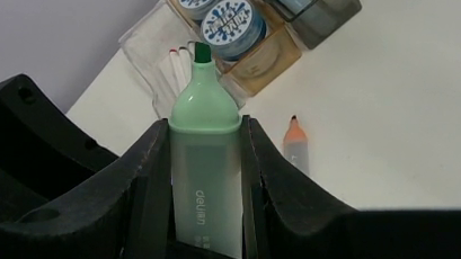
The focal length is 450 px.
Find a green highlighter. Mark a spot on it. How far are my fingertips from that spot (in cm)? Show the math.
Where the fingertips would meet: at (207, 130), depth ≈ 14.9 cm
Green highlighter: at (204, 123), depth ≈ 13.7 cm
Ahead = object depth − fingertip depth = 13.7 − 14.9 = -1.2 cm
Right of the fingertips ≈ -0.1 cm
Down from the fingertips ≈ -0.4 cm
Distance = √(ahead² + right² + down²) = √((-1.2)² + (-0.1)² + (-0.4)²) = 1.3 cm
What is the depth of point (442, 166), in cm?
36.5
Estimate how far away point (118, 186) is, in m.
0.090
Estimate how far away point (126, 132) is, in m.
0.555
